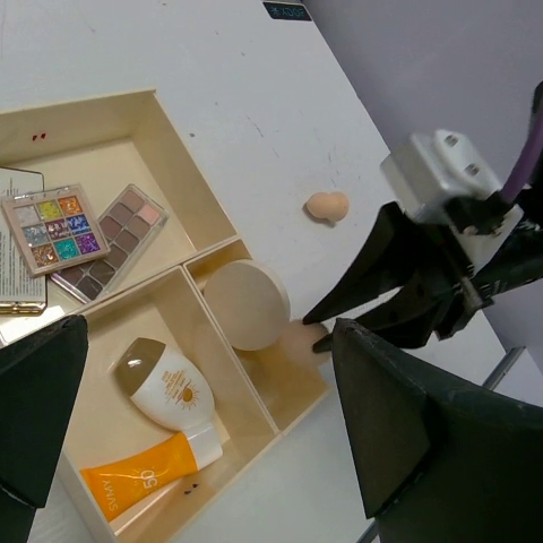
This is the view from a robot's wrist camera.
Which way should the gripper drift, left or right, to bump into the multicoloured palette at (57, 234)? left
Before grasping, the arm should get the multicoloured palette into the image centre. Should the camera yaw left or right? left
